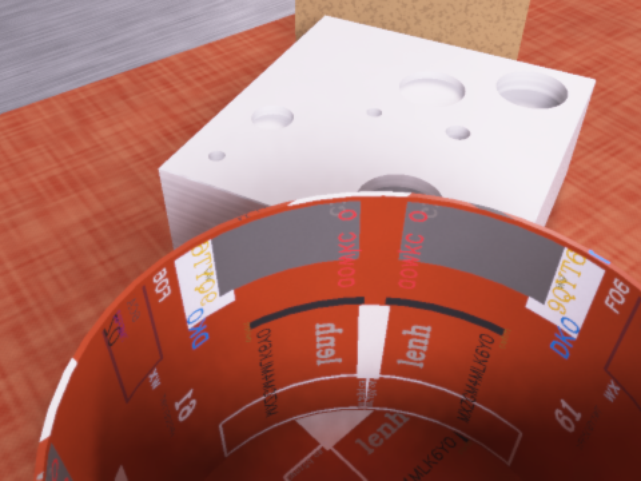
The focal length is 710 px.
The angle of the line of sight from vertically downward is 46°.
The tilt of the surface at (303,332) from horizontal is 88°.
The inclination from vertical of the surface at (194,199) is 0°.
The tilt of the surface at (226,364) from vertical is 2°.
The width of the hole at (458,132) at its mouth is 9 millimetres.
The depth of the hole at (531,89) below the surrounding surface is 8 millimetres.
